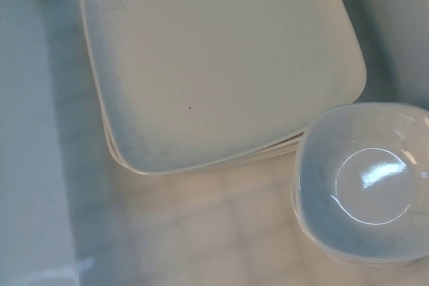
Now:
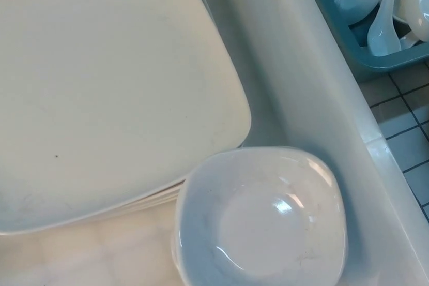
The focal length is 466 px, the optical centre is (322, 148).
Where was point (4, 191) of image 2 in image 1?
[145, 135]
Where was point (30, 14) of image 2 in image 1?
out of view
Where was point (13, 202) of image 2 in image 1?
[153, 146]
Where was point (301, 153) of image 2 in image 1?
[417, 109]
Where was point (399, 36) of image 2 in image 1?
out of view
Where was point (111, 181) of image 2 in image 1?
[235, 131]
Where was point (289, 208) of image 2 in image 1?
[401, 163]
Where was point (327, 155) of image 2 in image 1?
out of view
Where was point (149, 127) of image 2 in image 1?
[269, 82]
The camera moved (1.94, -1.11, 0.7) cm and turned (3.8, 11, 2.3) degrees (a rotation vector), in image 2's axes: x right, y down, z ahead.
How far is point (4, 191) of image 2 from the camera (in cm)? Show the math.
Same point in image 1: (145, 135)
Lens distortion: small
With the camera's turn undone = (145, 135) rotated by (-3.8, -11, -2.3) degrees = (33, 176)
Parallax in x = 33 − 4 = 29 px
Pixels from centre = 33 − 322 = -289 px
Depth = (focal length × move right − pixels from centre × move ahead) / parallax = (466 × 1.94 − (-289) × 0.7) / 29 = (904.04 − (-202.3)) / 29 = 1106.34 / 29 = 38.1 cm
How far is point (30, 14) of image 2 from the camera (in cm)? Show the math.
Same point in image 1: out of view, so can't triangulate
Estimated depth ≈ 44.2 cm
